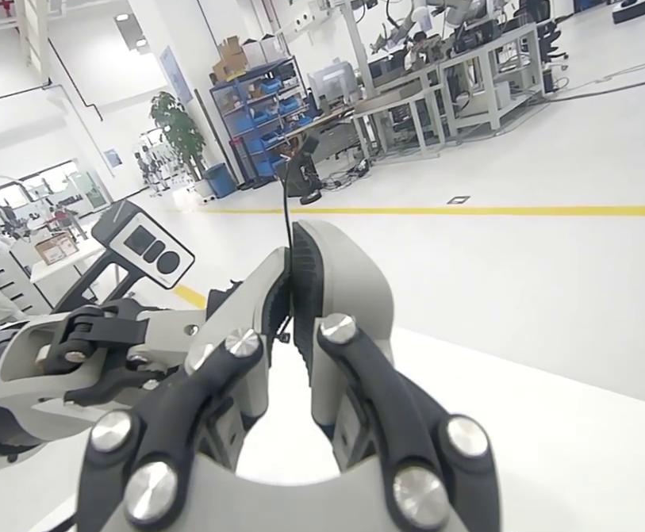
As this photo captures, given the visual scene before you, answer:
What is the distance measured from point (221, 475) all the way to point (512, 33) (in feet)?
13.838

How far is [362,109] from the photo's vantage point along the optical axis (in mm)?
3789

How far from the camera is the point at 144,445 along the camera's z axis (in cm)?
6.4

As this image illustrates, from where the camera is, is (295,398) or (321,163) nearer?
(295,398)

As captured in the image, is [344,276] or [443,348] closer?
[344,276]

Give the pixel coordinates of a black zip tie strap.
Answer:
(286, 201)

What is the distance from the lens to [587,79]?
3.763m

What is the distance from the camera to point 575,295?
145.1 centimetres

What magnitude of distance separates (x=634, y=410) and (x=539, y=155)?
2.809 meters

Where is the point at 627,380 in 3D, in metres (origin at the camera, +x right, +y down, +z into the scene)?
(0.852, 0.318, 1.117)

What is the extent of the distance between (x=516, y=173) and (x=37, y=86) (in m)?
7.440

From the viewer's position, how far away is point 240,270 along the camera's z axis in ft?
9.073

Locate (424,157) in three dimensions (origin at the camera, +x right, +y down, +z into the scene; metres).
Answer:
(1.015, -1.126, 3.663)

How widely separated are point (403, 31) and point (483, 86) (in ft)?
2.976

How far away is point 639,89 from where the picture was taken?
3059mm

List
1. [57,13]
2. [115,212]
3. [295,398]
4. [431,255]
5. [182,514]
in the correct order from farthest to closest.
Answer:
[57,13] → [431,255] → [295,398] → [115,212] → [182,514]

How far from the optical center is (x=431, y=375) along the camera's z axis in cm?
45.9

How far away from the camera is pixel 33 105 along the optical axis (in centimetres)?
549.5
